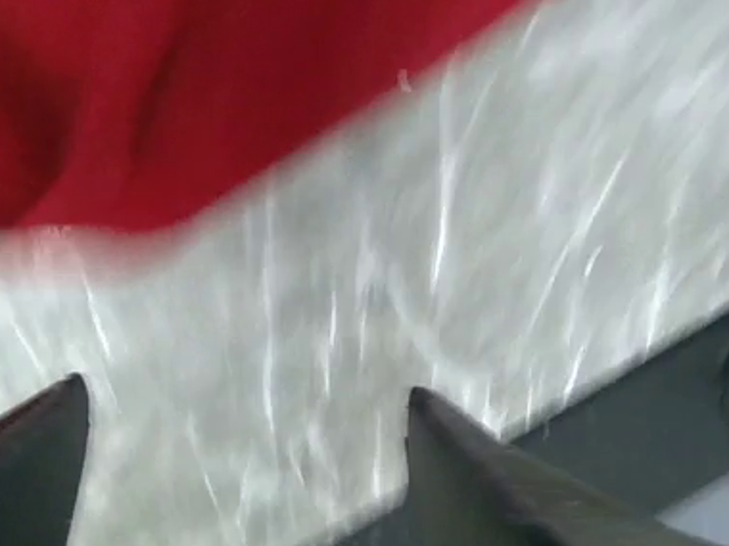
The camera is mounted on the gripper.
Operator: How far should I advance the hand so its fingertips are level with the red cloth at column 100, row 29? Answer in centimetres.
Robot: 15.4
Operator: How far must I translate sideways so my jaws align with the red cloth? Answer in centimetres.
Robot: 5.6 to the left
